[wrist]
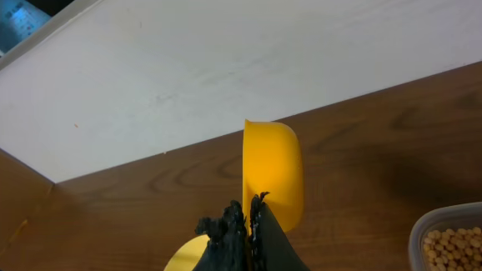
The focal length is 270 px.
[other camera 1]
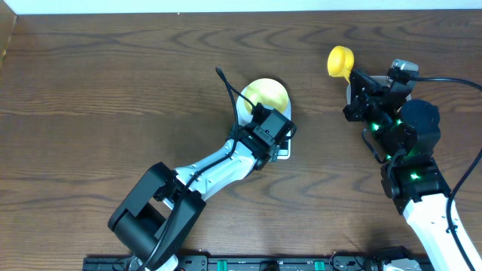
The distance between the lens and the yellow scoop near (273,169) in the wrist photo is 11.0 centimeters.
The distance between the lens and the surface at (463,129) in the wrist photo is 37.2 centimeters.
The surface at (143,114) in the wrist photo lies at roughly 61.7 centimeters from the camera.
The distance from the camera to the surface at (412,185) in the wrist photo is 35.2 centimeters.
